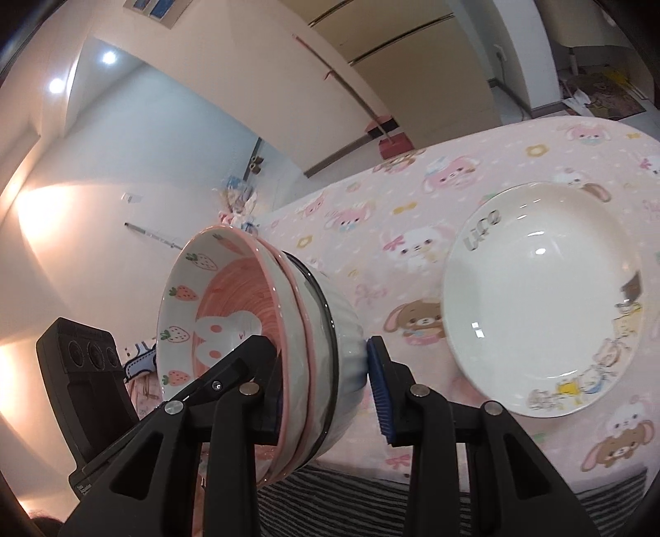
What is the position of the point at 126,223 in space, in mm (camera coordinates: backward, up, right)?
(-1739, 476, -1847)

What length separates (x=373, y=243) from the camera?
34.2cm

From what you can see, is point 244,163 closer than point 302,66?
No

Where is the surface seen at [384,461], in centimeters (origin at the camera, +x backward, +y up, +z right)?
(-21.3, -19.7, 5.9)

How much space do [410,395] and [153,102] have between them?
11.767 ft

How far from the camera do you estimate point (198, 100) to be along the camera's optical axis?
98.88 inches

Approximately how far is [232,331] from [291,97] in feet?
5.431

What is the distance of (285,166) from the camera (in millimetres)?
2455

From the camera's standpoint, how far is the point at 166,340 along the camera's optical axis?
0.425ft

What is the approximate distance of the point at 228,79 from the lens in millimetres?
1161

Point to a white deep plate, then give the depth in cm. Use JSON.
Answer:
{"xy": [540, 298], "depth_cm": 17.4}

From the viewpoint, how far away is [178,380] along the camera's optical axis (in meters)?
0.129

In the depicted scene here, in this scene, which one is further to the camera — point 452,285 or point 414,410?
point 452,285

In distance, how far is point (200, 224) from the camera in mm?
2381

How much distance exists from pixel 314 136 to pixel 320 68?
1.802 feet

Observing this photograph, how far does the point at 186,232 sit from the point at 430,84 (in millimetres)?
2382

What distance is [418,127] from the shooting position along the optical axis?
3.402ft
